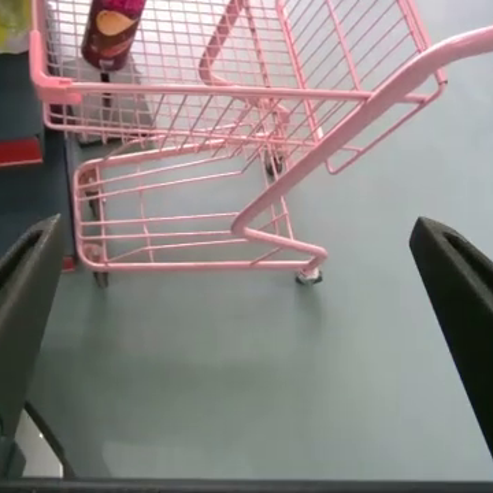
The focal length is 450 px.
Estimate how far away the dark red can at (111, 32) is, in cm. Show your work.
True span ≈ 6.2 cm
Edges: (87, 26), (133, 38)
Apparent span = √((133 − 87)² + (38 − 26)²) = 48 px
Distance from the camera = focal length × true span / apparent span = 450 × 6.2 / 48 = 58.1 cm
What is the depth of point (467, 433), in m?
1.23
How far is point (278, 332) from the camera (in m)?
1.22
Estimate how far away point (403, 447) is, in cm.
119.2
